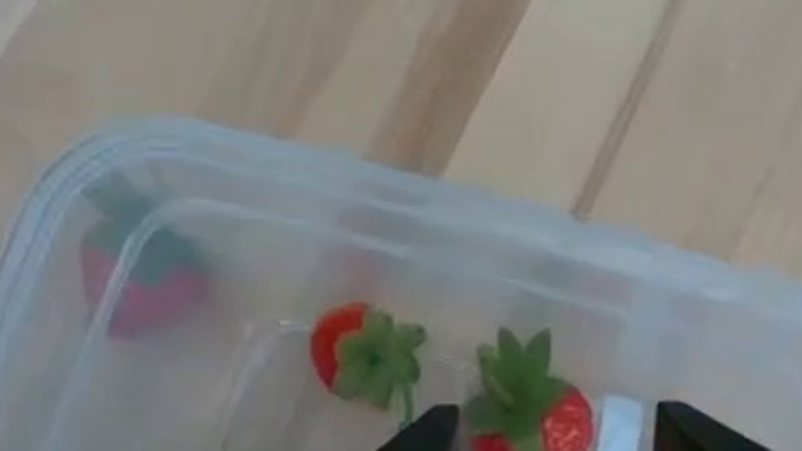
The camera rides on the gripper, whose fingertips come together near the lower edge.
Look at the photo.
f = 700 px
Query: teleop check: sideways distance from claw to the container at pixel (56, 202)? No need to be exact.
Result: left 87 millimeters
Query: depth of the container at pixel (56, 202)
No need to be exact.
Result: 123 millimeters
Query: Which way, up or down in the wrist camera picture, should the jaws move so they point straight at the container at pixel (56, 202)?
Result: up
